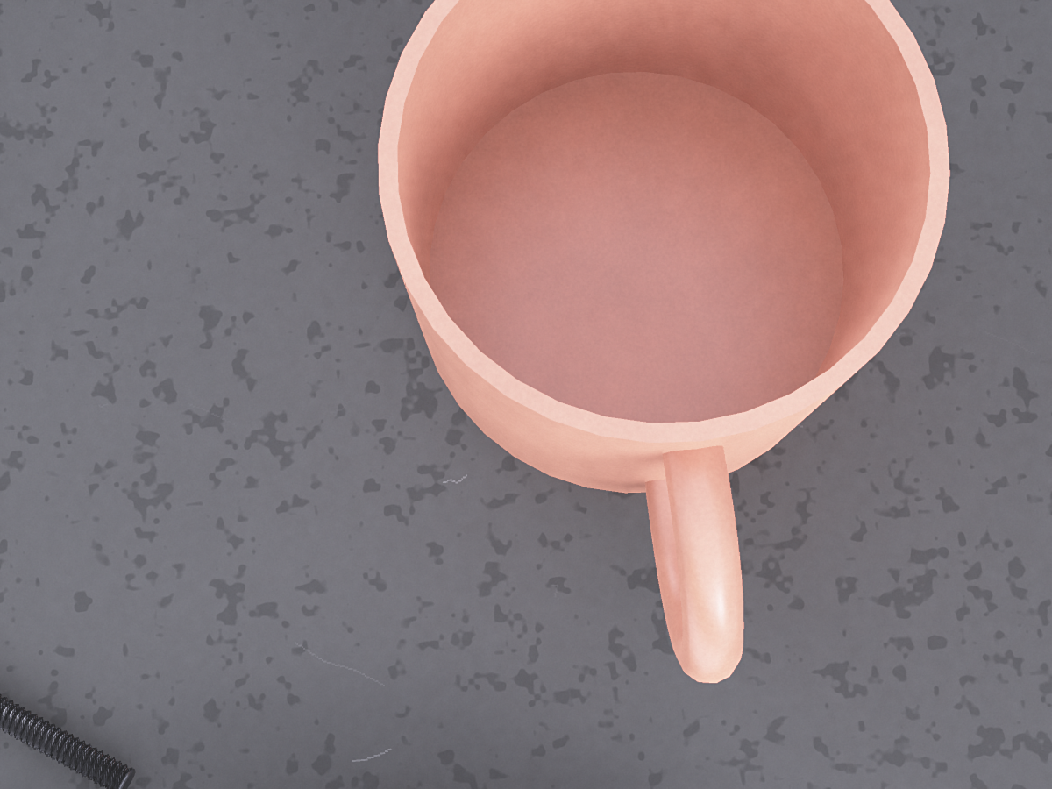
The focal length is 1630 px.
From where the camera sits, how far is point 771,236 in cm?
32.4

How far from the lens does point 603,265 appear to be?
0.32 meters

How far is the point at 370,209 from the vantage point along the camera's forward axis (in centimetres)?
33.0

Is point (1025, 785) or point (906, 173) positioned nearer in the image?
point (906, 173)

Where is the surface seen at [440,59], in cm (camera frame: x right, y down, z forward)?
(-1.4, -5.5, 26.7)

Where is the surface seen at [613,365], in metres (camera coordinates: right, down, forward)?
(0.017, -0.006, 0.320)

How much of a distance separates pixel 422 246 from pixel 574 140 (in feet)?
0.14

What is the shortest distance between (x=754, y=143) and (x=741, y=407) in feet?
0.18

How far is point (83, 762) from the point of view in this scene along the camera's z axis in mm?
306

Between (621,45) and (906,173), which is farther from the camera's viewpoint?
(621,45)

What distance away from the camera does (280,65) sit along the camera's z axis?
335 millimetres

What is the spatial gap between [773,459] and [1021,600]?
55 millimetres

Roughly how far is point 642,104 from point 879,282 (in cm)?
7.4

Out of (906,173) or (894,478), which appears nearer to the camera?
(906,173)

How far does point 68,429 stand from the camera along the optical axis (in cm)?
32.3

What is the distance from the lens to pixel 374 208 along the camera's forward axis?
0.33 m

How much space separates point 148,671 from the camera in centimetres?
31.5

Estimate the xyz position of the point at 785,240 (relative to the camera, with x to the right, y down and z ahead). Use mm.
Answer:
(52, -31, 324)

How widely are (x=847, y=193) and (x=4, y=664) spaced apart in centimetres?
18.6

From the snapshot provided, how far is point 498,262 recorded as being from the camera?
0.32m

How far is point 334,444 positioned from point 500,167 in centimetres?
6.5
